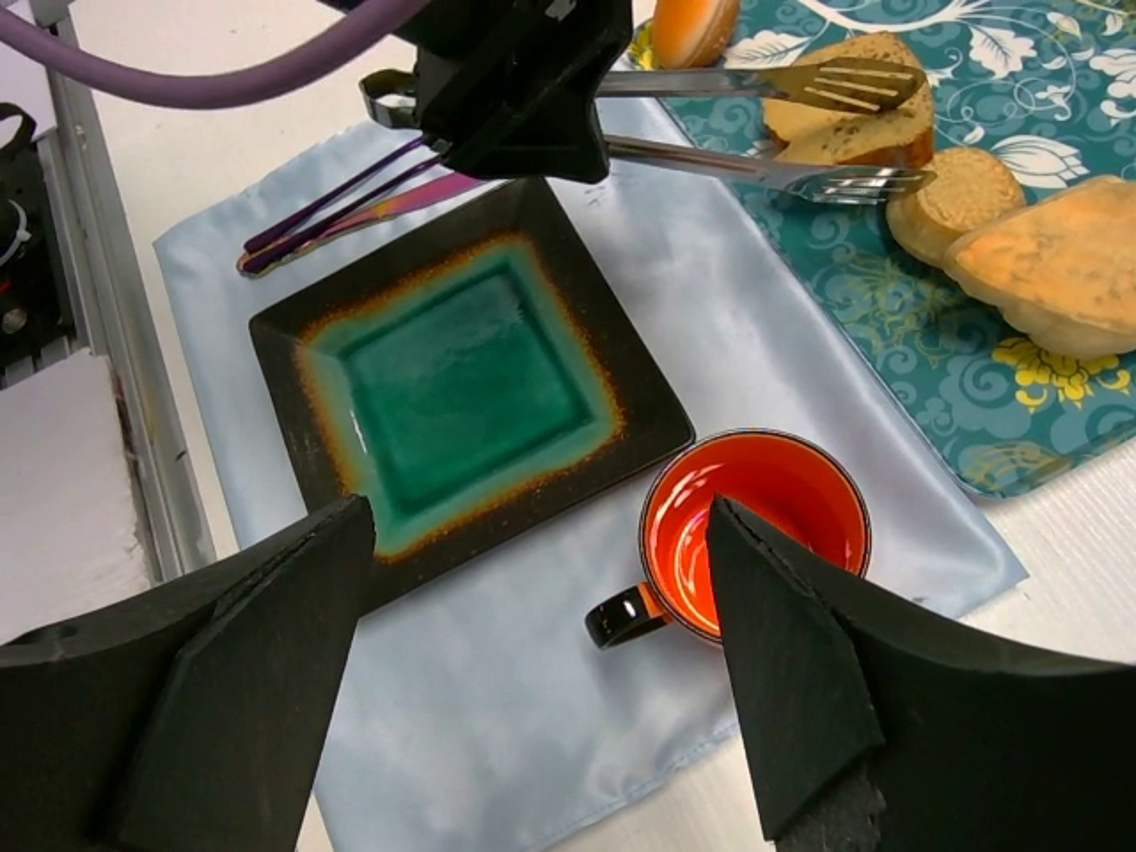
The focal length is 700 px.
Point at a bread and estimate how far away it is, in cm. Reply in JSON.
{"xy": [977, 190], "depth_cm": 34.8}
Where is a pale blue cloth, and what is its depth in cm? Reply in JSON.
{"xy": [487, 735], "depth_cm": 34.6}
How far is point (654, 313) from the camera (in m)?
0.405
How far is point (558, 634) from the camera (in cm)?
35.7
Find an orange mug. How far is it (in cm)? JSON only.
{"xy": [778, 474], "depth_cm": 30.1}
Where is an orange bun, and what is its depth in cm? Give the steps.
Pixel: (693, 31)
Edge pixels: (652, 34), (730, 34)
Size in the image = 730 - 652 = 78 px
Physical size ≈ 4.9 cm
Depth = focal length × physical size / size in the image = 700 × 4.9 / 78 = 44.0 cm
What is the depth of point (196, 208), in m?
0.517
